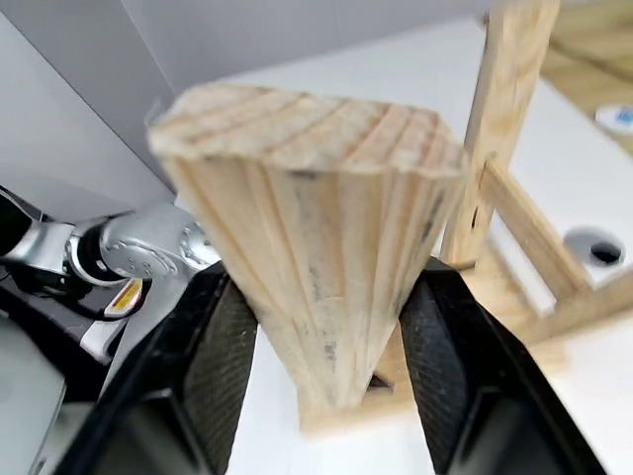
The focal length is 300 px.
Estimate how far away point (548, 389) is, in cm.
5.6
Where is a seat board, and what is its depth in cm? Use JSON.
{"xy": [321, 237], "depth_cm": 5.8}
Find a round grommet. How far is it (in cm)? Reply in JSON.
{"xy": [593, 247], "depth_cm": 34.6}
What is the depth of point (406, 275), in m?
0.066
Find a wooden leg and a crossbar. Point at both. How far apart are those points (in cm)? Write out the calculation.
Wooden leg: pixel (308, 218), depth ≈ 5.7 cm
Crossbar: pixel (529, 233), depth ≈ 21.3 cm
Offset across the image ≈ 14.9 cm
Depth offset = 21.3 − 5.7 = 15.6 cm
Total distance = √(offset across the image² + depth offset²) = √(14.9² + 15.6²) = 21.6 cm
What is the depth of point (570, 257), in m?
0.191
